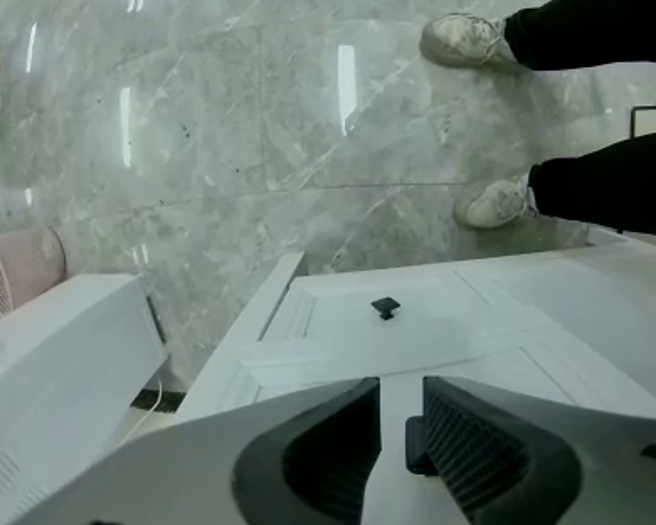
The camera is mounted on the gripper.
Tell me the distance between the camera and pixel 286,41. Answer: 19.2 inches
Answer this for the image: pixel 523,201 closer to the camera than pixel 434,177? Reply YES or NO. Answer: YES
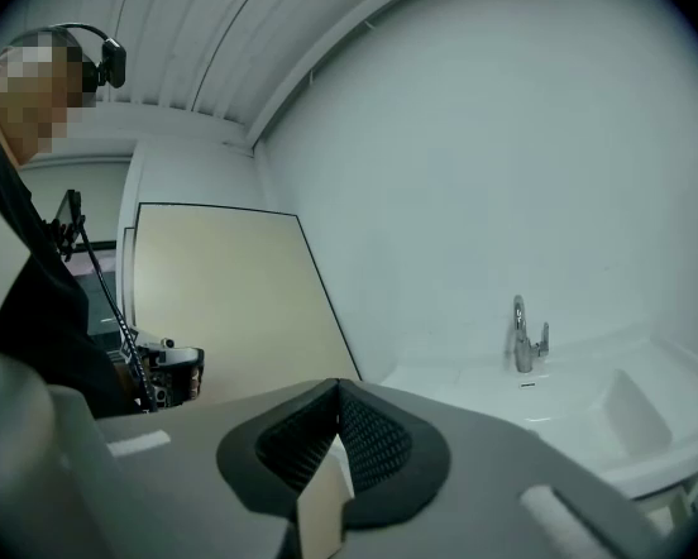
Tell me the distance between the camera and pixel 400,148. Answer: 29.9 inches
Answer this for the image: pixel 254,205 closer to the camera than pixel 175,323? Reply YES or NO. Answer: NO
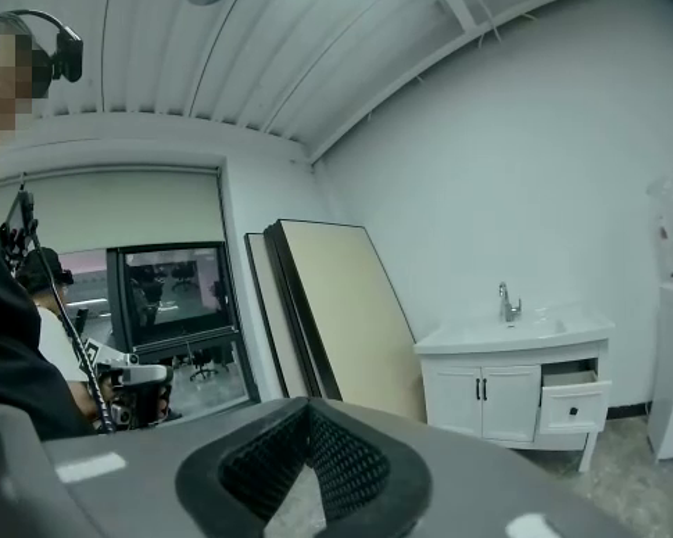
Tell me the distance between the camera and pixel 360,119. Answer: 73.3 inches
Answer this for the image: pixel 466,334 closer to the camera than pixel 282,174? Reply YES or NO. Answer: YES
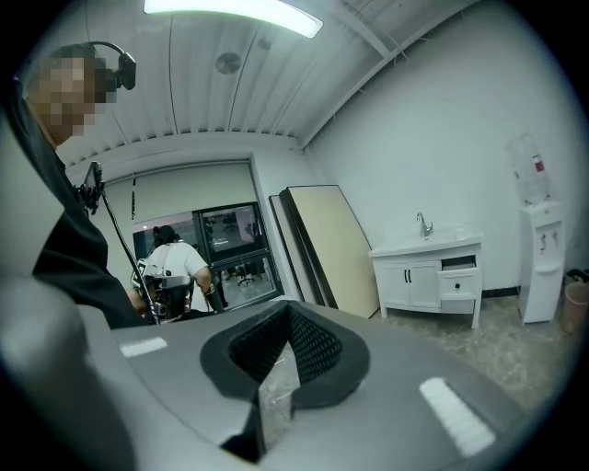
Tell me the distance between the camera and pixel 296,232. Answer: 68.5 inches
Answer this for the image: pixel 274,218 closer to the camera than pixel 397,320? Reply YES or NO. Answer: NO
